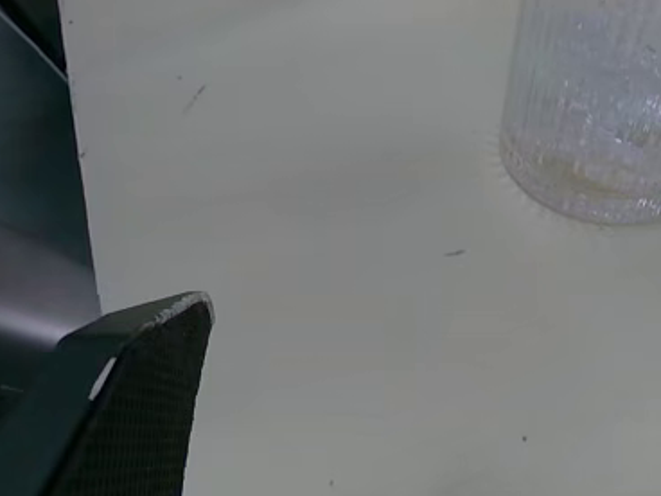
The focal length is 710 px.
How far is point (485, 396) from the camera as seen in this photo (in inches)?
7.01

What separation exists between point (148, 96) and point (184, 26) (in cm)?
4.5

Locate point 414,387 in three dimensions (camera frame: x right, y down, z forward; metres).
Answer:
(0.022, 0.036, 0.181)

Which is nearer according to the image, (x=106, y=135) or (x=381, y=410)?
(x=381, y=410)

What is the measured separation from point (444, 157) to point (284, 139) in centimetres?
5.5

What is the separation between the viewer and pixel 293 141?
0.245 metres

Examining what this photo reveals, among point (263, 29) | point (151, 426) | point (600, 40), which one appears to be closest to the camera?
point (151, 426)

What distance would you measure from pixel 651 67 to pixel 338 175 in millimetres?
101

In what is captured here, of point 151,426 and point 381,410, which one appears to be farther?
point 381,410

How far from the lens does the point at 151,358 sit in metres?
0.082

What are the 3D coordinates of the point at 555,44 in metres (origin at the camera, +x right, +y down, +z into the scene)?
(0.059, -0.054, 0.183)

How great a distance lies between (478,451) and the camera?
0.551 ft

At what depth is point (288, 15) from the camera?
29.3cm

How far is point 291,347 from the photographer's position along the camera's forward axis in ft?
0.627

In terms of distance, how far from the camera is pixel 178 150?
9.62 inches

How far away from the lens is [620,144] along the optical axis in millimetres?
190

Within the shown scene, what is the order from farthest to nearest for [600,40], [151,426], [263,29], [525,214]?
[263,29]
[525,214]
[600,40]
[151,426]

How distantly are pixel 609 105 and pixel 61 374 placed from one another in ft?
0.515

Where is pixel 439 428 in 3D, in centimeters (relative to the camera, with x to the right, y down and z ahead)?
(2.7, 4.5, 17.3)

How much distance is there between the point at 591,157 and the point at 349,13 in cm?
13.6

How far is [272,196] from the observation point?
0.228 meters

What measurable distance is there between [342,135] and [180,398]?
166 mm

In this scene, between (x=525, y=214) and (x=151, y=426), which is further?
(x=525, y=214)
